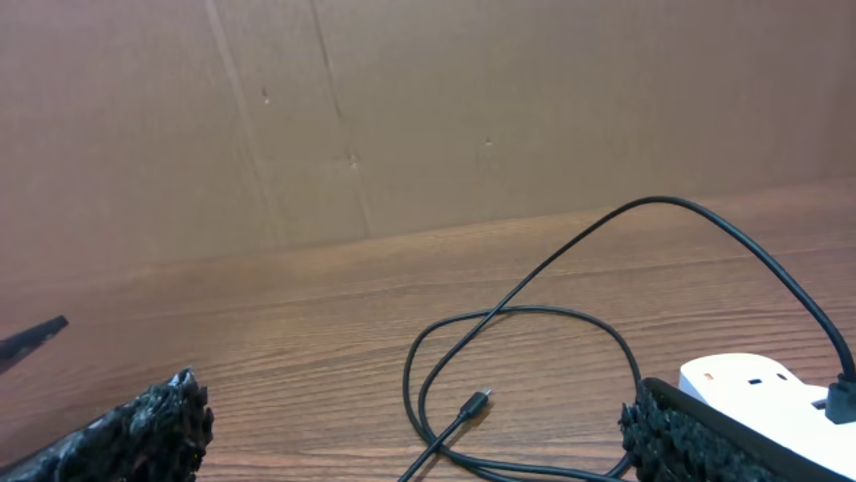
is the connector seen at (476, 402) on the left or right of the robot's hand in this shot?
Right
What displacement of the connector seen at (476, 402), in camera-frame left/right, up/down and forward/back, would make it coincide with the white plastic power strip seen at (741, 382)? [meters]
Right 0.164 m, then up 0.028 m, then back 0.043 m
